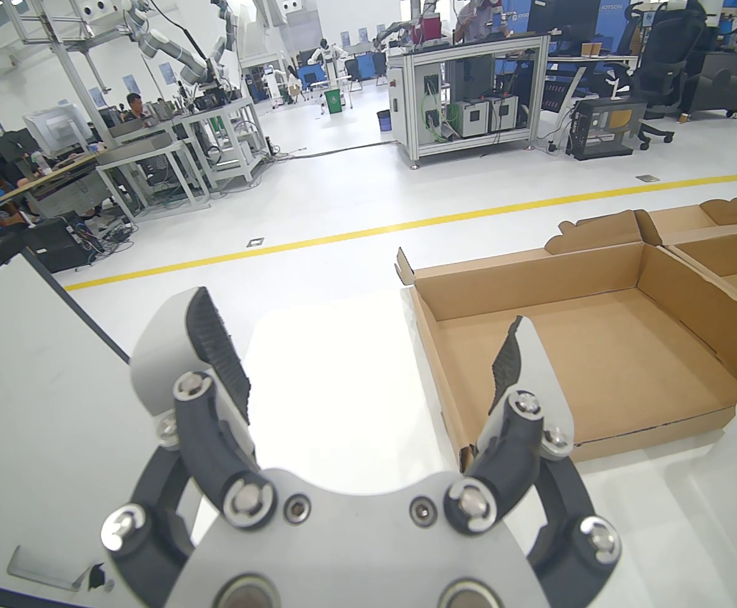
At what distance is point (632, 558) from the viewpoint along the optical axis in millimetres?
200

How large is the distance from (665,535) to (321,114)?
645.0 cm

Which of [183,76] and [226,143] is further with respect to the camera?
[226,143]

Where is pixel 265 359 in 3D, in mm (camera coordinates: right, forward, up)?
(-144, 409, -77)

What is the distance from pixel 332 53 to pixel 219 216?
4.56 metres

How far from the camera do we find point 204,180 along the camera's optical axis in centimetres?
350.6

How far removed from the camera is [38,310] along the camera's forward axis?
385mm

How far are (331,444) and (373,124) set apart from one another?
4944 mm

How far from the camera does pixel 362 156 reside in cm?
343.5

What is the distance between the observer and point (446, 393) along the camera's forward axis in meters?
0.26

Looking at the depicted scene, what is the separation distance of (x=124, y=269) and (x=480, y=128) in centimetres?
338.3

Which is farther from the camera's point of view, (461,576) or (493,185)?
(493,185)

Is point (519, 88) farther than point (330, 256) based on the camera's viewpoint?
Yes

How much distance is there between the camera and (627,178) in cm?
213.7

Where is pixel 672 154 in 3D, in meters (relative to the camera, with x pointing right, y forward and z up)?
(2.609, 2.379, 1.286)

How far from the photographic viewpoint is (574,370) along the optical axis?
1.070ft

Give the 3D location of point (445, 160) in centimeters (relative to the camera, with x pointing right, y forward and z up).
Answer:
(75.7, 290.8, 140.9)

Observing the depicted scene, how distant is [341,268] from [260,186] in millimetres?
2101

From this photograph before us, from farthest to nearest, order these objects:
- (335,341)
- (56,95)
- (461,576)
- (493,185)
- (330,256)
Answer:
(56,95), (493,185), (330,256), (335,341), (461,576)

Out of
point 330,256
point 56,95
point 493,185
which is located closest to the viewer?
point 330,256

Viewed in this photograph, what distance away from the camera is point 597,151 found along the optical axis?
2484 millimetres

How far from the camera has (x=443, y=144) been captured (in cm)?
281.6

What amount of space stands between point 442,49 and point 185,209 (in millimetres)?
2910
